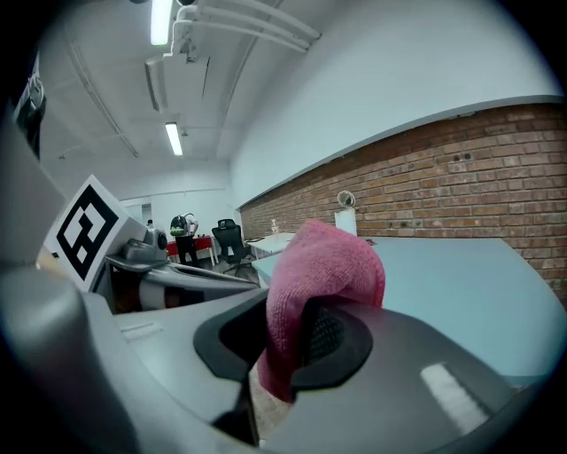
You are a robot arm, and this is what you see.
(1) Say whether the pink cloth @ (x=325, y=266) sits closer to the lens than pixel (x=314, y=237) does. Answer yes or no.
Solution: yes
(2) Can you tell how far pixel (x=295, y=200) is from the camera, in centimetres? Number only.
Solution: 161.4
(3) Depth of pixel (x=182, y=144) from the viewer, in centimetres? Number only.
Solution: 263.1
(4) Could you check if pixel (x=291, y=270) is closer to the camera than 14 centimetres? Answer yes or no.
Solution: yes
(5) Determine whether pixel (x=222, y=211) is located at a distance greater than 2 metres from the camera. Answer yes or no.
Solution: yes
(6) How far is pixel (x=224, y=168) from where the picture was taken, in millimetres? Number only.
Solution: 3867
